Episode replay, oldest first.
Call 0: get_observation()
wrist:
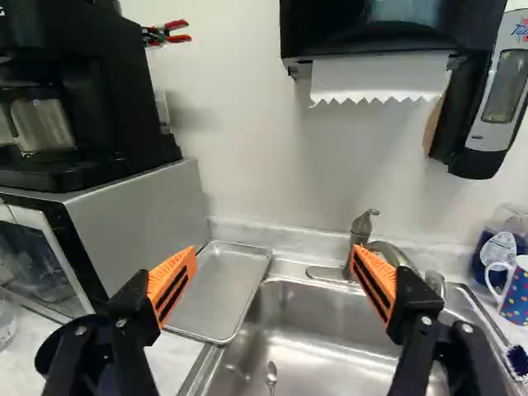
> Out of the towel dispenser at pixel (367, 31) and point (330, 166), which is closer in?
The towel dispenser at pixel (367, 31)
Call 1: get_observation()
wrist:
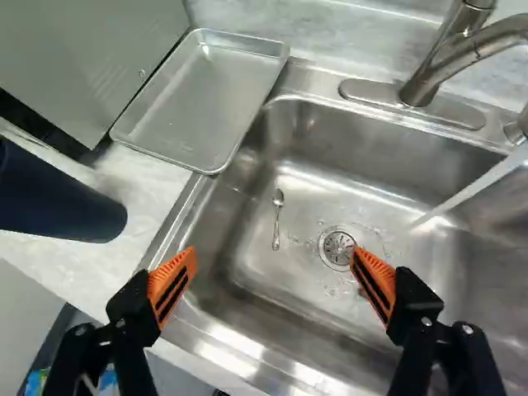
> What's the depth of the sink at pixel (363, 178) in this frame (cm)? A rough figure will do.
Around 49cm
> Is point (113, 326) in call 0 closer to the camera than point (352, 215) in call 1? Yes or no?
Yes
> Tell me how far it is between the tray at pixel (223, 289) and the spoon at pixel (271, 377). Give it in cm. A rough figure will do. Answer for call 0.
Around 27cm
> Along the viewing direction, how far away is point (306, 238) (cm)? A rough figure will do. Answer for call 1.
Around 51cm
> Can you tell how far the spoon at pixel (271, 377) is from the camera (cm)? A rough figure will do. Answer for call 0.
Around 52cm
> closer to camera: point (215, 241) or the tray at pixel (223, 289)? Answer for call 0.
The tray at pixel (223, 289)
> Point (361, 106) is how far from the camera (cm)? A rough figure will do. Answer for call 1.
Around 37cm
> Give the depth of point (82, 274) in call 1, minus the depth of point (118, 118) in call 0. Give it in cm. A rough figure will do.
-9cm
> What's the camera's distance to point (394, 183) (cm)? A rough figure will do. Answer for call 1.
Around 47cm
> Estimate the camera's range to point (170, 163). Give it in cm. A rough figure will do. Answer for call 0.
Around 52cm
